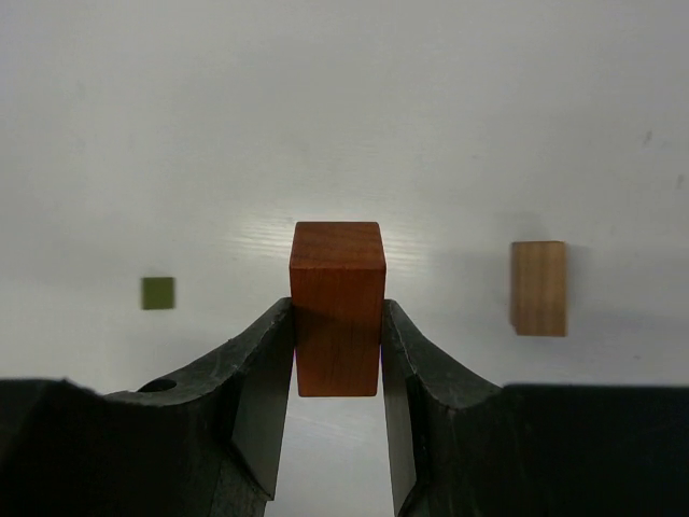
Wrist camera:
- To crop away whatever lies beyond the reddish-orange wood block at (338, 257), on the side opposite the green block at (156, 288), which edge of the image would you trim, right or left?
= right
- If the goal is to get the green block at (156, 288) farther from the photo's vertical midline, should I tap its left or right side?
= right
- Listing them right to left as the camera sees them, which should I name first, the small block at (539, 263) or the reddish-orange wood block at (338, 257)?
= the small block
